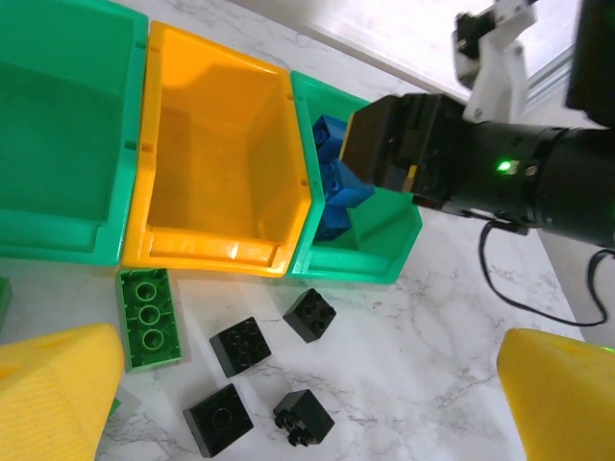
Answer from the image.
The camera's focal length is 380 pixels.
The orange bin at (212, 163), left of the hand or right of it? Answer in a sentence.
With respect to the fingers, the orange bin at (212, 163) is located on the left.

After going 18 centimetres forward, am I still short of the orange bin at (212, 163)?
Yes.

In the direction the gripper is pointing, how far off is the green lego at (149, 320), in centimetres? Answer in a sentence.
Ignoring sideways offset, the green lego at (149, 320) is ahead of the fingertips along the approach axis by 11.5 centimetres.

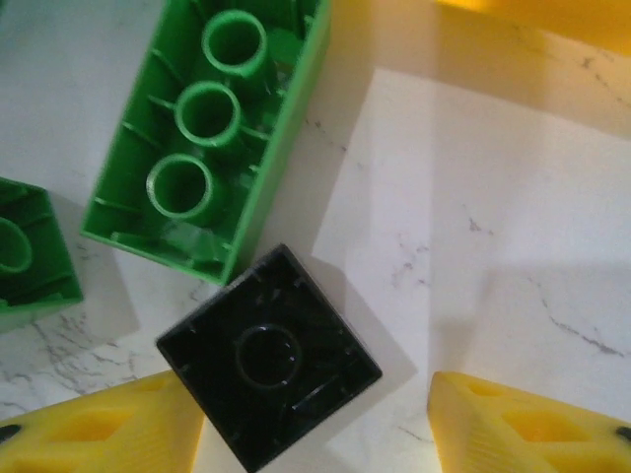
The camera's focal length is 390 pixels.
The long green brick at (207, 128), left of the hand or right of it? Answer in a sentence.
With respect to the fingers, the long green brick at (207, 128) is located on the left.

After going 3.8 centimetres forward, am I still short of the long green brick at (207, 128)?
No.

